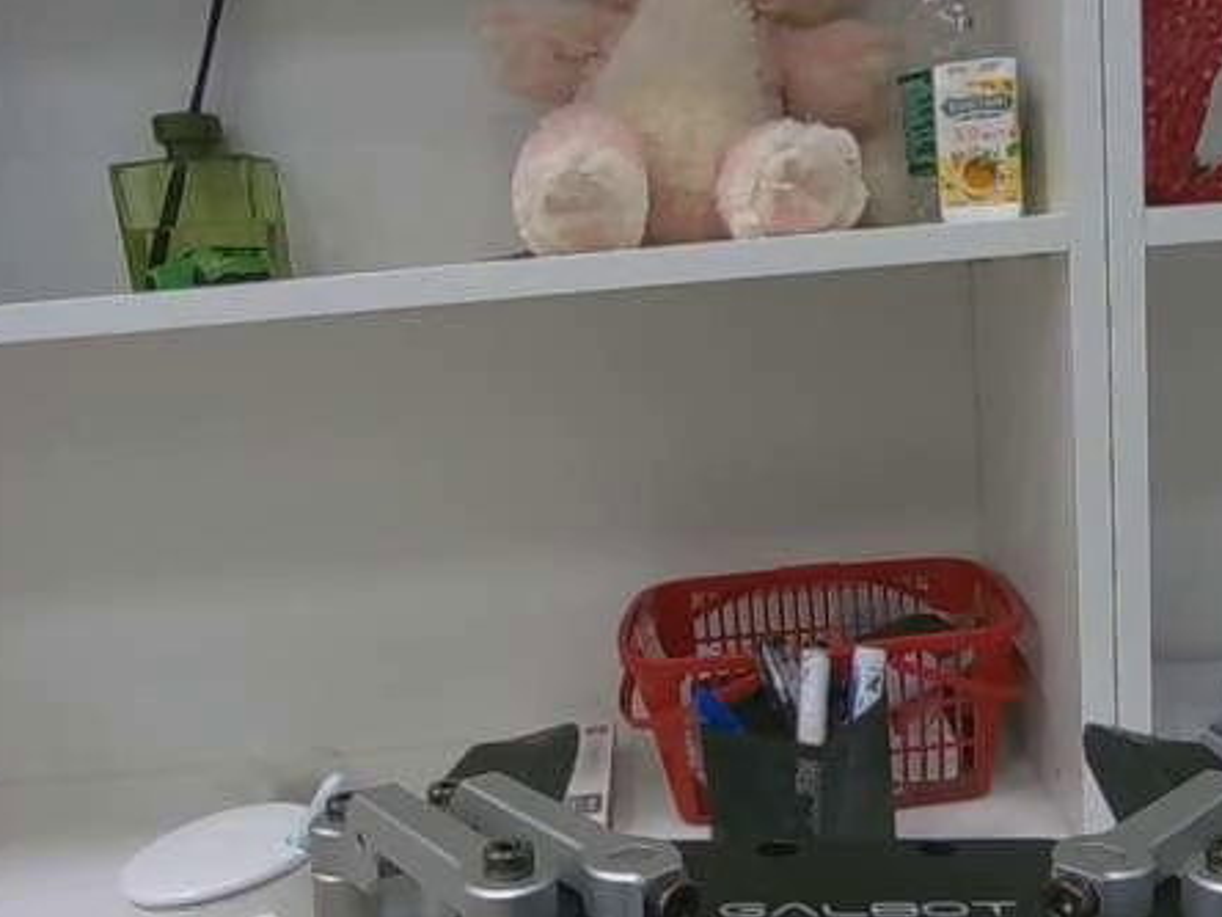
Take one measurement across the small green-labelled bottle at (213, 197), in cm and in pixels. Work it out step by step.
Physical size ≈ 10.0 cm
Opposite edges: (118, 209), (279, 189)
Size in pixels = √((279 - 118)² + (209 - 189)²) = 162 px
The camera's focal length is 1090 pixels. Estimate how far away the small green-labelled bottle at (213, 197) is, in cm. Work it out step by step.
Distance = focal length · physical size / size in pixels = 1090 · 10.0 / 162 = 67.3 cm
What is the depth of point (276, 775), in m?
0.773
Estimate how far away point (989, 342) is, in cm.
72.4
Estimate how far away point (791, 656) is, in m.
0.594
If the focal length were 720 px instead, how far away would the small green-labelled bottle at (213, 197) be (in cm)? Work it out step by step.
Distance = focal length · physical size / size in pixels = 720 · 10.0 / 162 = 44.4 cm
